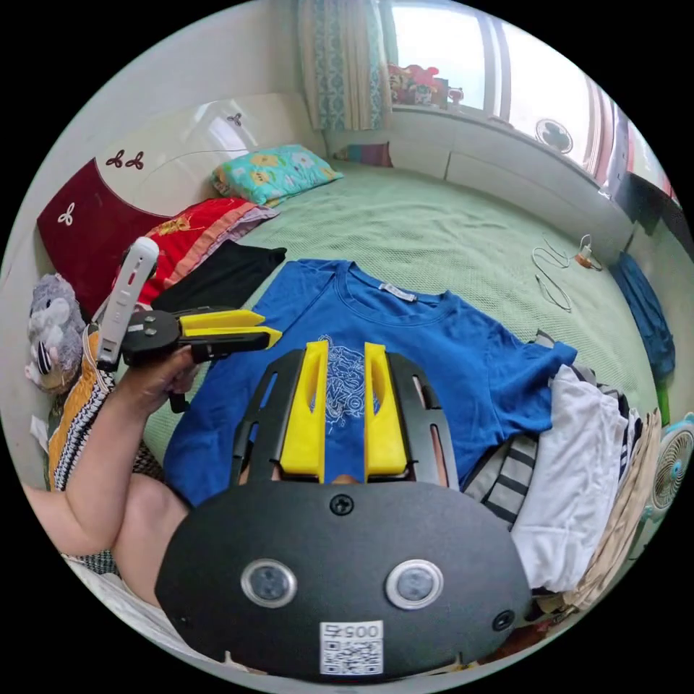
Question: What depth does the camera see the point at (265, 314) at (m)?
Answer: 0.305 m

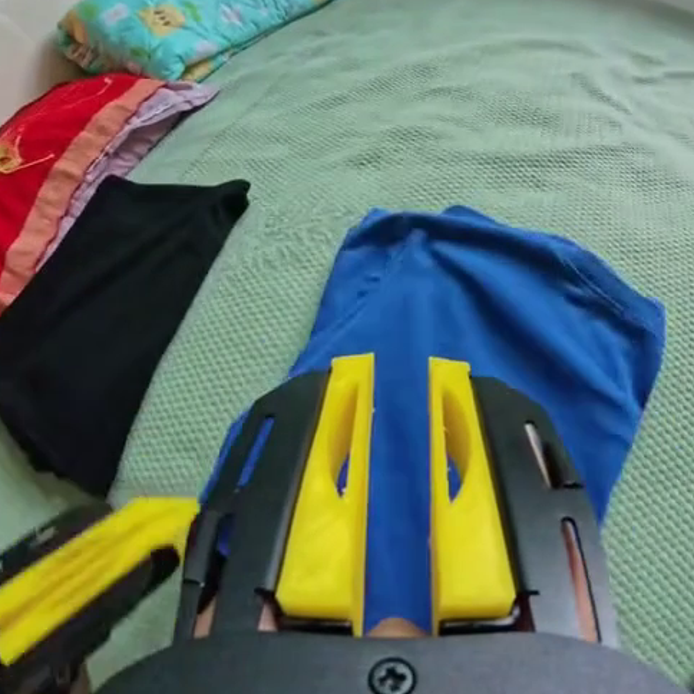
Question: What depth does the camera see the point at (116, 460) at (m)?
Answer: 0.258 m

